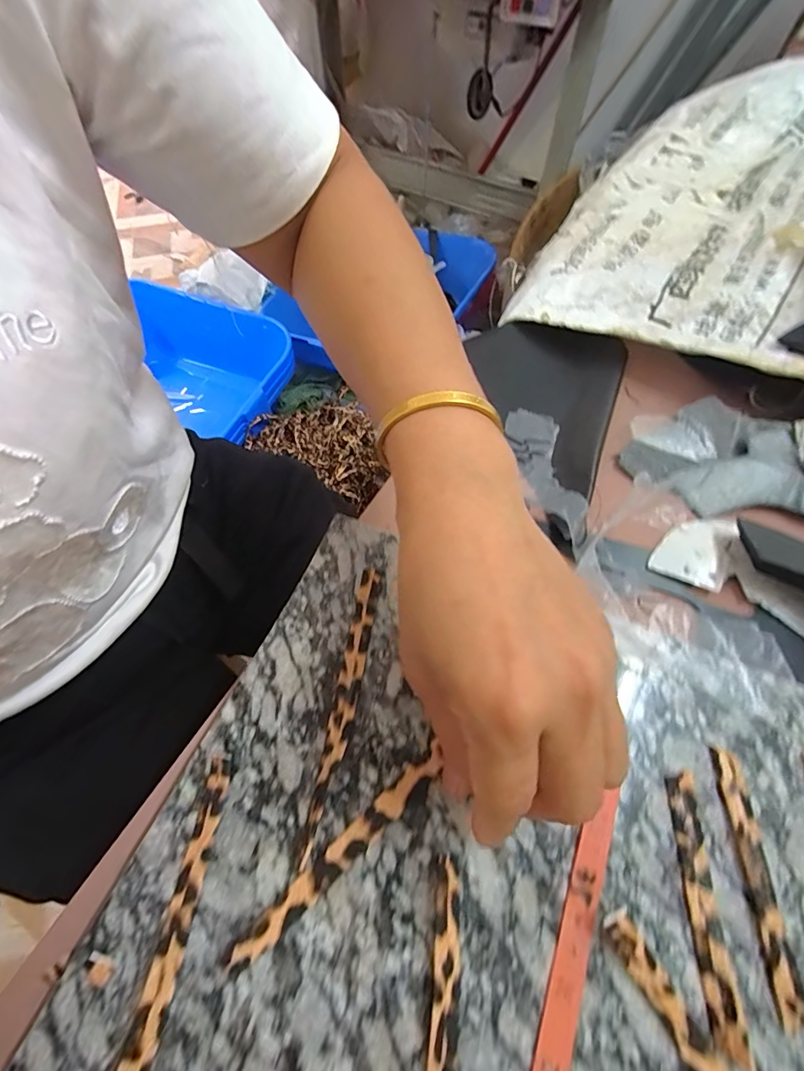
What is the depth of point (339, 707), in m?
0.206
